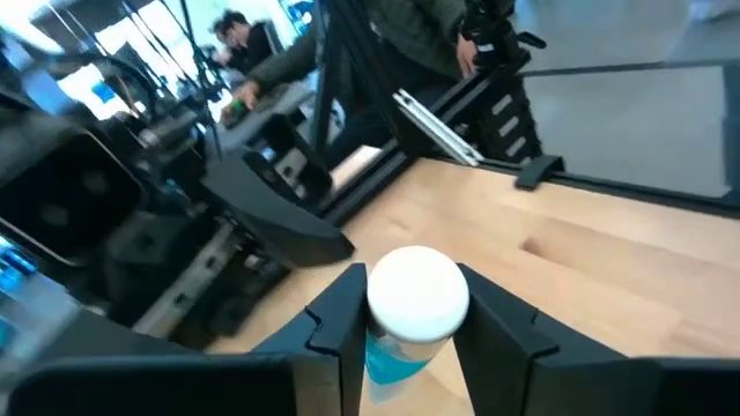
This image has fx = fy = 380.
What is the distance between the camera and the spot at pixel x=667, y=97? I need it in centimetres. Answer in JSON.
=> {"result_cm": 167.7}
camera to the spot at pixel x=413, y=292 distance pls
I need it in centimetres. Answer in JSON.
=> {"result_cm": 8.6}
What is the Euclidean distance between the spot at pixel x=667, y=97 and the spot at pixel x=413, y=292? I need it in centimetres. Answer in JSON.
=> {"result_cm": 214.0}
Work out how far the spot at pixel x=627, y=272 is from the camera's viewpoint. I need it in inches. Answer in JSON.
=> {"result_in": 11.2}
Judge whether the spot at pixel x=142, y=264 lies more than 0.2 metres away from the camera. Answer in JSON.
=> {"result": false}
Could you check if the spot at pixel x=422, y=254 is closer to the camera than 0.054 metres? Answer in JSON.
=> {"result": false}
